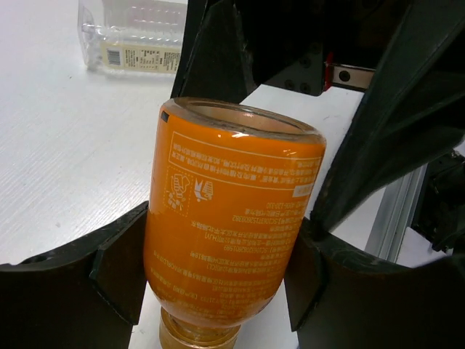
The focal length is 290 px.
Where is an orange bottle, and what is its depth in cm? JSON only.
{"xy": [236, 167], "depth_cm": 8.2}
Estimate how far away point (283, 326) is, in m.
0.340
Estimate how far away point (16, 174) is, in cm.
32.8
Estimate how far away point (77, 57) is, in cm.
40.8
